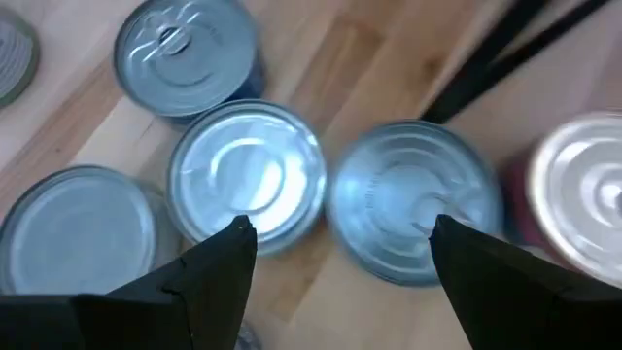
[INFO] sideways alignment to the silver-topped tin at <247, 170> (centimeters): left: 4.6
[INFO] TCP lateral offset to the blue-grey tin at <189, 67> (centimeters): left: 8.5
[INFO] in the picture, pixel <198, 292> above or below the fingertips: below
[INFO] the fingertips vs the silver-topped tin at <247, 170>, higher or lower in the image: lower
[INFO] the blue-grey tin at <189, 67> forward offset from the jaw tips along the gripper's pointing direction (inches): 4.0
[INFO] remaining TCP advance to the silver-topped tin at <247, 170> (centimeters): 6.5
